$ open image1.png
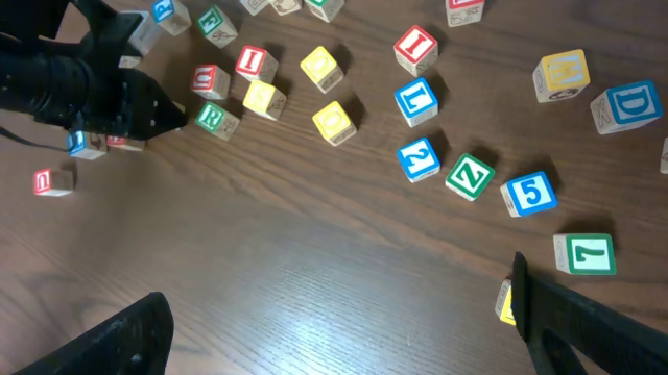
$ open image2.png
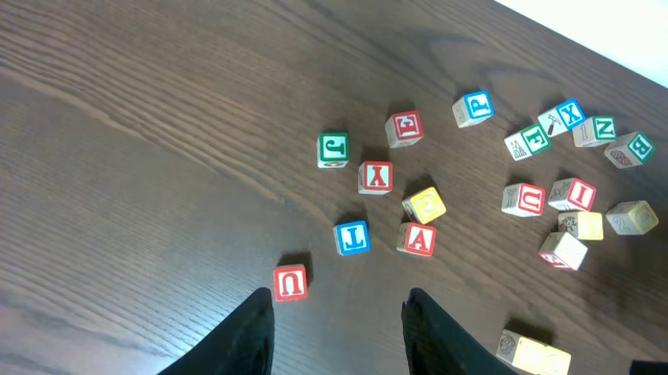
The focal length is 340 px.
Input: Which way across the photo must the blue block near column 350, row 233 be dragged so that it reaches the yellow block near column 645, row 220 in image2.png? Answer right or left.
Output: right
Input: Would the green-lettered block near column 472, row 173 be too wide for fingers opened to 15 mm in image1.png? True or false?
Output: true
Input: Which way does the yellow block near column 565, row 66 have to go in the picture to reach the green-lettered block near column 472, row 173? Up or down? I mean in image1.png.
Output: down
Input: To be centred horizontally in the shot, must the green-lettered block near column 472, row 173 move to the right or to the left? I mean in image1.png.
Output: left
